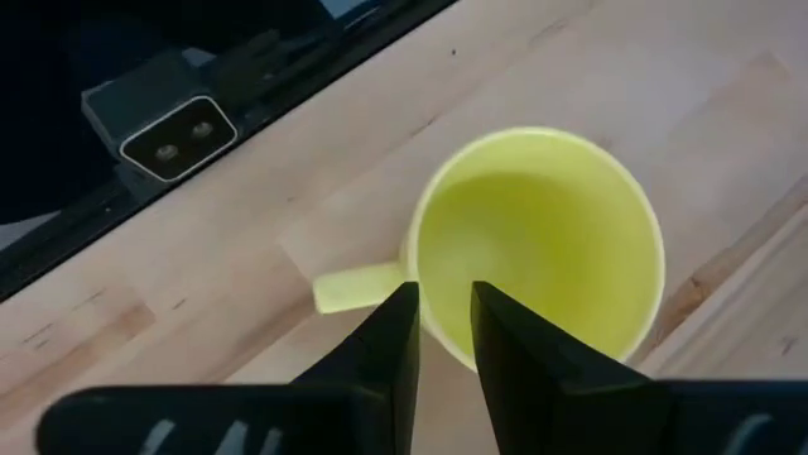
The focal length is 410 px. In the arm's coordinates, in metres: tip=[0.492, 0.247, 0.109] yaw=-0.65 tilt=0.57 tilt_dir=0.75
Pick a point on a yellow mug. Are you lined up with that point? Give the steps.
Yellow mug: pixel (543, 240)
Going straight down, the gripper lands at: (410, 306)
Error right in the picture ≈ 0.056 m
Error up in the picture ≈ 0.029 m
Picture right, in the arm's axes = (cos(yaw), sin(yaw)) = (cos(-0.65), sin(-0.65)) = (0.796, -0.605)
Picture up, in the arm's axes = (-sin(yaw), cos(yaw)) = (0.605, 0.796)
Move = error right × picture right + error up × picture up = 0.056 × (0.796, -0.605) + 0.029 × (0.605, 0.796) = (0.062, -0.011) m
New position = tip + move = (0.492, 0.247) + (0.062, -0.011) = (0.554, 0.236) m
Distance to move = √(0.062² + (-0.011)²) = 0.063 m
Lined up (within 0.02 m)? 0.063 ≥ 0.02, so no
